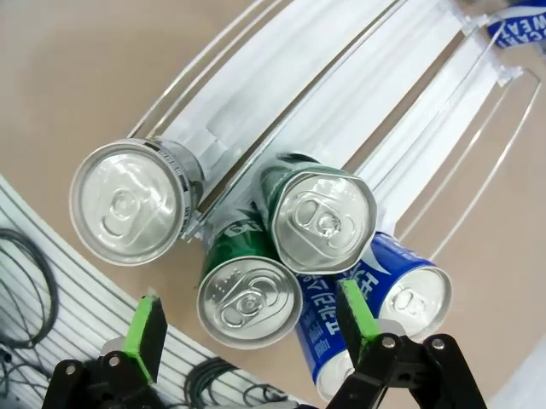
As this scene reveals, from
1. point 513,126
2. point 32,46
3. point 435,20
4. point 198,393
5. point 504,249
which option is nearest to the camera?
point 32,46

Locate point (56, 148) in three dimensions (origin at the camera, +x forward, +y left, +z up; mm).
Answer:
(237, 204, 59)

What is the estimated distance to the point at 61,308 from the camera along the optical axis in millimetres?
414

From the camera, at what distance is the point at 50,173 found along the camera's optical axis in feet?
0.789

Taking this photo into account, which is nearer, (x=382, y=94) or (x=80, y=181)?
(x=80, y=181)

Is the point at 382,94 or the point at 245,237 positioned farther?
the point at 382,94

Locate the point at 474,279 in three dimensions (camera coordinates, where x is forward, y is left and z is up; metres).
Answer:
(0.338, -0.262, -0.089)

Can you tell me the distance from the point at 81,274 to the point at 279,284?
1.331ft

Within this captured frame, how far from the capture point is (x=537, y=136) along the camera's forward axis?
313 millimetres

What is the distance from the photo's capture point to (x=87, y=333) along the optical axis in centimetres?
43.0

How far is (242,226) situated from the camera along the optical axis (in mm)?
181

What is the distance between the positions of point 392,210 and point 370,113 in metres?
0.096

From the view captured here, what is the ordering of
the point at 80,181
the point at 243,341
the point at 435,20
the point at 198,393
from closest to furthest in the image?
the point at 80,181 → the point at 243,341 → the point at 435,20 → the point at 198,393

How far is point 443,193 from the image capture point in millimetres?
304

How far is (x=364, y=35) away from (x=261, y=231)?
0.701 feet

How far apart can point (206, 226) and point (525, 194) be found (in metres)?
0.412

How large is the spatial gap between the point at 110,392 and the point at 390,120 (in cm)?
29.2

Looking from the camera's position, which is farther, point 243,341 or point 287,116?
point 287,116

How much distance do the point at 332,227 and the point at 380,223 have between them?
0.561 ft

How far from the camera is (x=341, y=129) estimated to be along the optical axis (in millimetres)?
265

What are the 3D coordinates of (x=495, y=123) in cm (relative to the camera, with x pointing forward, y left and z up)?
(29.8, -26.9, 10.8)

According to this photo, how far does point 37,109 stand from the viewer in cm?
22.5

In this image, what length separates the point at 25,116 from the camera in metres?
0.224
